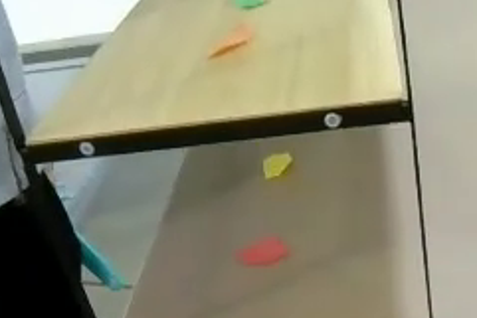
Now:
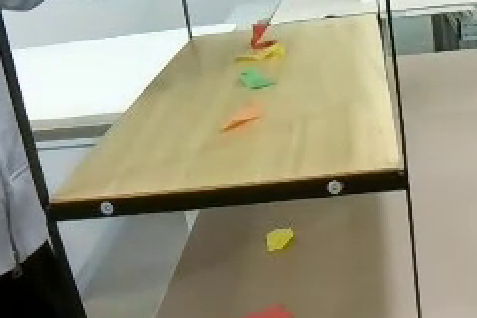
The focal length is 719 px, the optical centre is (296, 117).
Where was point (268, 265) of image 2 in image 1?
[265, 194]
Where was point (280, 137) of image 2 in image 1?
[273, 64]
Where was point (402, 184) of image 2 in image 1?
[406, 116]
